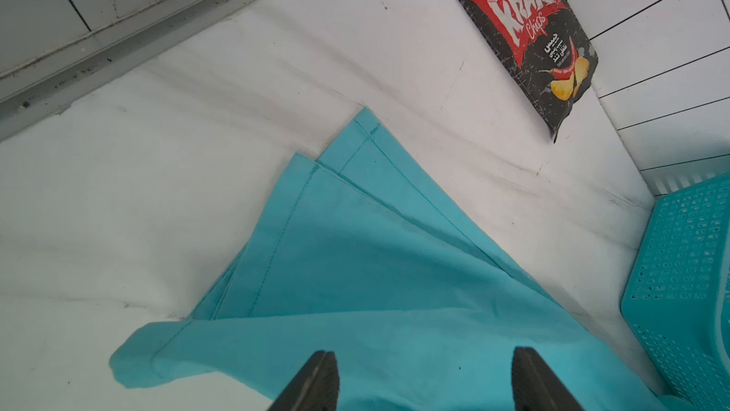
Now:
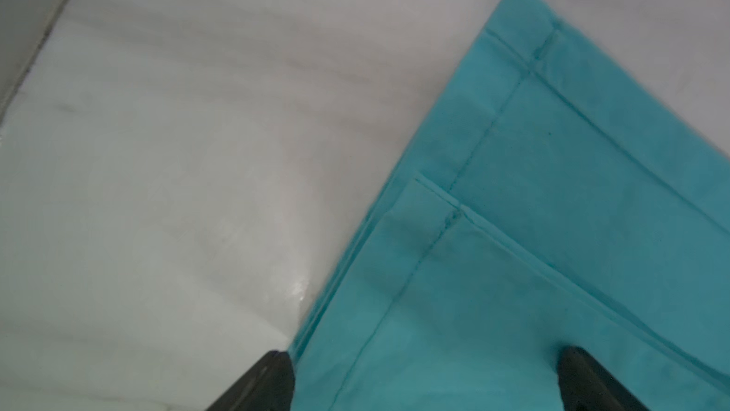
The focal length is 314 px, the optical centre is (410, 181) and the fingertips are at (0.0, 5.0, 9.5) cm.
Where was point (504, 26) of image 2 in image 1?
[360, 120]
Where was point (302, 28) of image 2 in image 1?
[268, 103]
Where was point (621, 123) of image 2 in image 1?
[400, 163]
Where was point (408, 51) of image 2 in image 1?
[317, 124]
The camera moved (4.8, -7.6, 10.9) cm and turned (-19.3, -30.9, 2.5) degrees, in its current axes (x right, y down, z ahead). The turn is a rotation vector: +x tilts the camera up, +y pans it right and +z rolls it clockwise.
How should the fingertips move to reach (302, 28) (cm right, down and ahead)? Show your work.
In image 1: (268, 103)
Lens distortion: small
Corrected for the turn = (268, 103) rotated by (19.3, 30.9, -2.5) degrees = (435, -9)
Shift in x = 435 - 302 = 133 px
Pixels from centre = 435 - 410 = 25 px
Depth = (focal length * move right - pixels from centre * move ahead) / shift = (314 * 4.8 - 25 * 10.9) / 133 = (1507.2 - 272.5) / 133 = 1234.7 / 133 = 9.3 cm
Right of the camera: about -3.2 cm
Down from the camera: about -4.3 cm
Offset = (right, down, depth) - fingertips = (-3.2, -4.3, 9.3) - (0.0, 5.0, 9.5) = (-3.2, -9.3, -0.2) cm
Between the fingers? no
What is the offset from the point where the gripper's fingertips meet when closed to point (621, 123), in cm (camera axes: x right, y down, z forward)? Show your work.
In image 1: (400, 163)
Lens distortion: small
Corrected for the turn = (400, 163) rotated by (19.3, 30.9, -2.5) degrees = (590, 32)
Shift in y = 32 - 123 = -91 px
Pixels from centre = 32 - 181 = -149 px
Depth = (focal length * move down - pixels from centre * move ahead) / shift = (314 * (-7.6) - (-149) * 10.9) / (-91) = (-2386.4 - (-1624.1)) / (-91) = -762.3 / (-91) = 8.4 cm
Right of the camera = (x - centre x) * depth / focal length = (621 - 410) * 8.4 / 314 = 5.6 cm
Down from the camera = (y - centre y) * depth / focal length = (123 - 181) * 8.4 / 314 = -1.6 cm
Offset = (right, down, depth) - fingertips = (5.6, -1.6, 8.4) - (0.0, 5.0, 9.5) = (5.6, -6.6, -1.1) cm
Between the fingers? no
